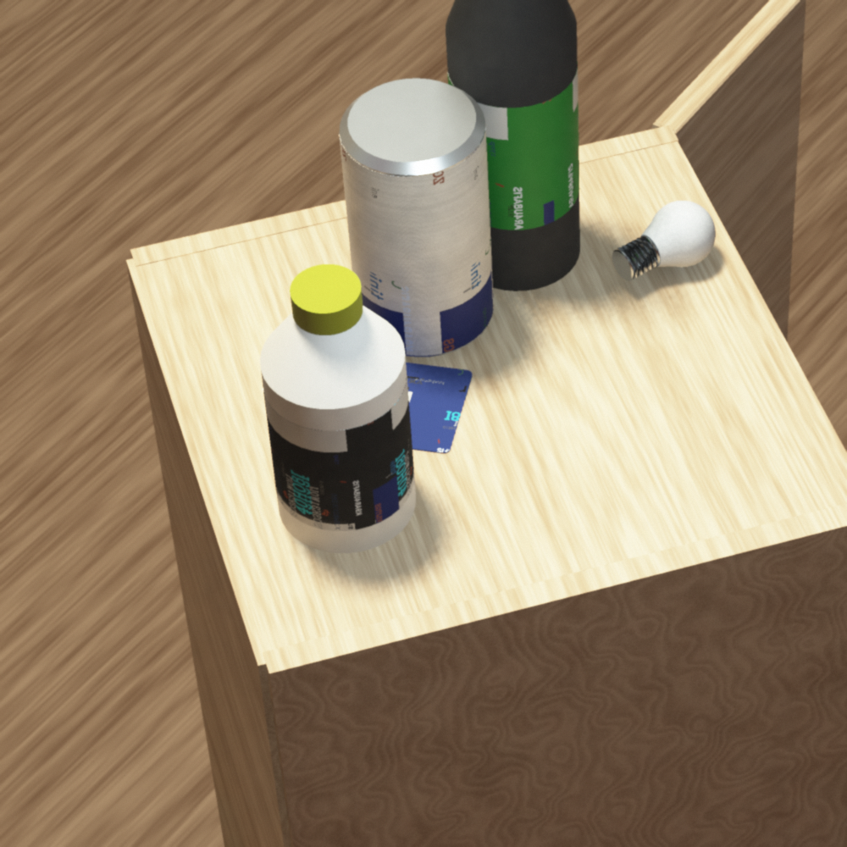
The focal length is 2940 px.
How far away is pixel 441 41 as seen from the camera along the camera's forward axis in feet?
7.71

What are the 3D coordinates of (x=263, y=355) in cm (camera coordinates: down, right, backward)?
(-2.9, -6.8, -126.2)

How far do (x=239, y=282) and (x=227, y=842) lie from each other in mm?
461

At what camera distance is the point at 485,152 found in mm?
1331

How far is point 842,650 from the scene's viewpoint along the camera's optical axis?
4.491ft

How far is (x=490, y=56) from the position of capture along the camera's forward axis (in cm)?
131.9

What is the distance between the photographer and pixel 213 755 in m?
1.70

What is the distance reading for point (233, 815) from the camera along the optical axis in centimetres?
165.4

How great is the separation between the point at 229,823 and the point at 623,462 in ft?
1.53

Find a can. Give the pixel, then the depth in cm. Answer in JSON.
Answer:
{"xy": [420, 212], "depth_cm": 132.0}

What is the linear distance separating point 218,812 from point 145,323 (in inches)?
17.72

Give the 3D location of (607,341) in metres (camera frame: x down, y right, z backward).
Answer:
(-0.039, 0.087, -1.393)

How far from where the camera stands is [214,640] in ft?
4.85

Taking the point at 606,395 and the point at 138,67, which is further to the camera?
the point at 138,67

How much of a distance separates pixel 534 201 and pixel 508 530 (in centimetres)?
16.6

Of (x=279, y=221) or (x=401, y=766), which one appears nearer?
(x=401, y=766)

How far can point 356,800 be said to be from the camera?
4.406 ft

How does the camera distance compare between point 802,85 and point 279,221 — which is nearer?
point 279,221
